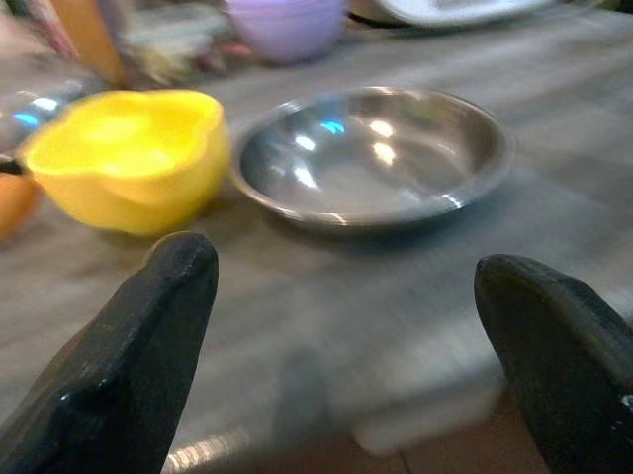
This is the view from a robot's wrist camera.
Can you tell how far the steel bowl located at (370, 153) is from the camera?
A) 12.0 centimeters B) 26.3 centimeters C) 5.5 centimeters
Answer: B) 26.3 centimeters
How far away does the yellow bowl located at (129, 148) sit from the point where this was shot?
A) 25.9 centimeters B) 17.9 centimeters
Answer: A) 25.9 centimeters
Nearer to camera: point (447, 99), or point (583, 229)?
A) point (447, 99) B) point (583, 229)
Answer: B) point (583, 229)
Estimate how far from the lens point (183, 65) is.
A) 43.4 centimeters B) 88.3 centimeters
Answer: A) 43.4 centimeters
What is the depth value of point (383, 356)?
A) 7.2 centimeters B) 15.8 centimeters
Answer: B) 15.8 centimeters
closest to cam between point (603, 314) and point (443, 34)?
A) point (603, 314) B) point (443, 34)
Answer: A) point (603, 314)
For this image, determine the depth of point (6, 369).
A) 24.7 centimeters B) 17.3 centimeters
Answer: B) 17.3 centimeters
